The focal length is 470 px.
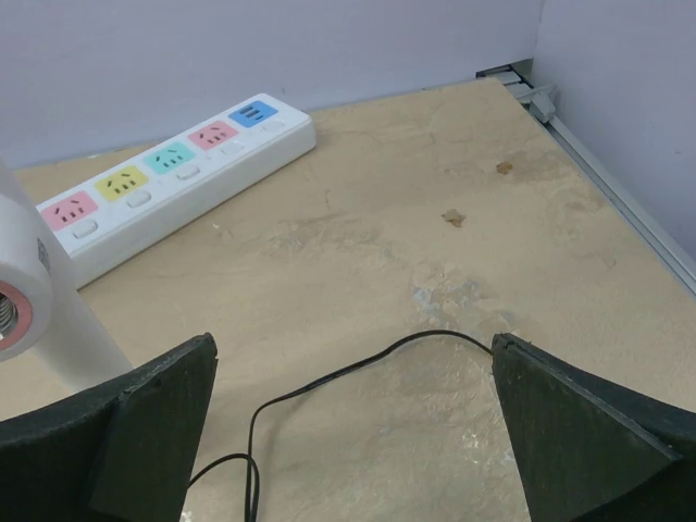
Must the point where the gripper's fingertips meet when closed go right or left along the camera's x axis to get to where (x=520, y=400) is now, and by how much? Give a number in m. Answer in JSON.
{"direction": "right", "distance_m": 0.043}

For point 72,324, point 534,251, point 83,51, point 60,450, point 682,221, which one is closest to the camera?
point 60,450

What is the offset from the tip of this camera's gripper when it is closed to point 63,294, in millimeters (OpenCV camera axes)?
(-96, -17, 10)

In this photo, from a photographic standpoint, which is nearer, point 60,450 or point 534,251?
point 60,450

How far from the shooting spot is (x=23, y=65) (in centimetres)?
43.0

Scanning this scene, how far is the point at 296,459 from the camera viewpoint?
0.775 ft

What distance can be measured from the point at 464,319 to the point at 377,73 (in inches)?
12.41

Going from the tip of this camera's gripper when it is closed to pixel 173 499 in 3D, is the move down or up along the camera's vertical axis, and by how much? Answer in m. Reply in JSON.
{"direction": "down", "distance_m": 0.029}

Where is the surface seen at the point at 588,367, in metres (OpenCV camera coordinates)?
(0.132, 0.058, 0.252)

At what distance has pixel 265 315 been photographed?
0.302 m

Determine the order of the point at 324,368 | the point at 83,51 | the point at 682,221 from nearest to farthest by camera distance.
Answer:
the point at 324,368, the point at 682,221, the point at 83,51

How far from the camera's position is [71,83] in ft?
1.467

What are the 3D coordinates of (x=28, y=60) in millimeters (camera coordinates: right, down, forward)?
(-286, -180, 428)

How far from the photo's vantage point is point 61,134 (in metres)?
0.480

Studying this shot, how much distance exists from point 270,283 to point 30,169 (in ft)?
0.999

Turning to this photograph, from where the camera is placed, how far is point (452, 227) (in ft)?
1.110

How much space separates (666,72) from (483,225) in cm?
16.7

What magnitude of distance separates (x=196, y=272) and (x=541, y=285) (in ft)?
0.765

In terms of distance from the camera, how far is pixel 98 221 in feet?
1.117

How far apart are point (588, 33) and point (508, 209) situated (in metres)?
0.191

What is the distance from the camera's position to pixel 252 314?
30.4cm

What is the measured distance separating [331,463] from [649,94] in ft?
1.125

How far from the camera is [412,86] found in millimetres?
509

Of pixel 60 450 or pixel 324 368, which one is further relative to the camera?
pixel 324 368

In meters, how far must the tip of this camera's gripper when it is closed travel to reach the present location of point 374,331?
0.138

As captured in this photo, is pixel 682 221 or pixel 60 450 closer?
pixel 60 450

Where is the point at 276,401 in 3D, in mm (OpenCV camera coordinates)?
(-39, 78, 259)
